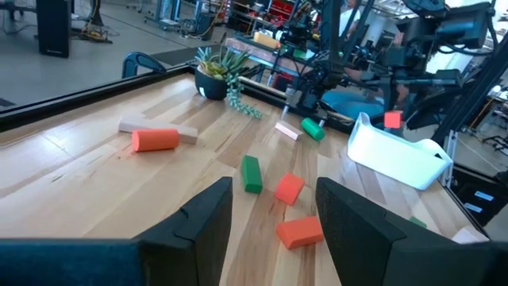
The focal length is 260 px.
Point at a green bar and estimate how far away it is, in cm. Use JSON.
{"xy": [311, 127], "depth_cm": 62.7}
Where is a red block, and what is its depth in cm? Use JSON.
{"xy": [291, 183], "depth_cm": 36.8}
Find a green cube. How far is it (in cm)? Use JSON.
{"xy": [251, 171], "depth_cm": 39.1}
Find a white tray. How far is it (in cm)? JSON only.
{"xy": [405, 160], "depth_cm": 53.8}
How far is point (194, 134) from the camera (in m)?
0.428
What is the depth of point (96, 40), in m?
3.743
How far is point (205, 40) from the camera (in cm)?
532.9
